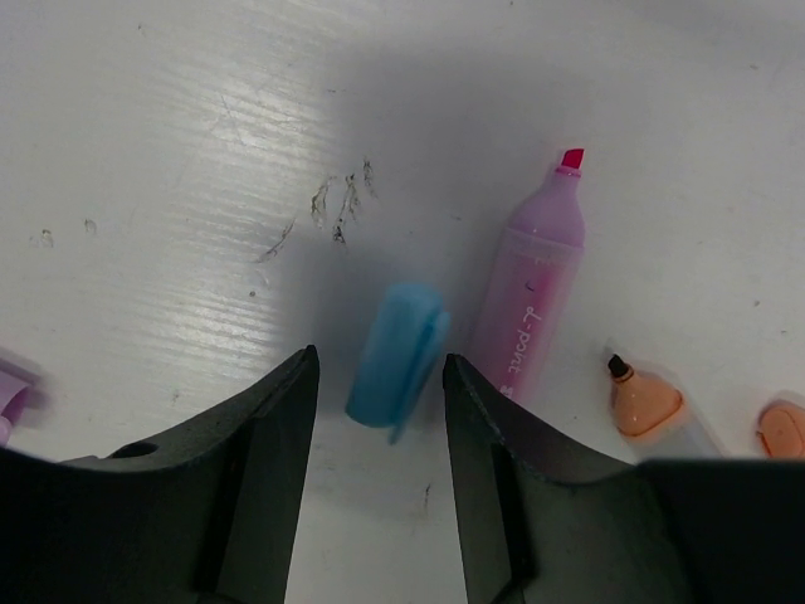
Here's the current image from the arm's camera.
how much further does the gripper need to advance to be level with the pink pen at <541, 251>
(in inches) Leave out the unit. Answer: 0.7
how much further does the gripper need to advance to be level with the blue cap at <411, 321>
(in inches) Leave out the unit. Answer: 0.4
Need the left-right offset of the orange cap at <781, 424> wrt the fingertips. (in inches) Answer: right: 5.4
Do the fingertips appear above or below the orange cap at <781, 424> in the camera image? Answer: Above
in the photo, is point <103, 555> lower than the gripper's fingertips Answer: Yes
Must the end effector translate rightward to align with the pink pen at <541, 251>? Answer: Yes
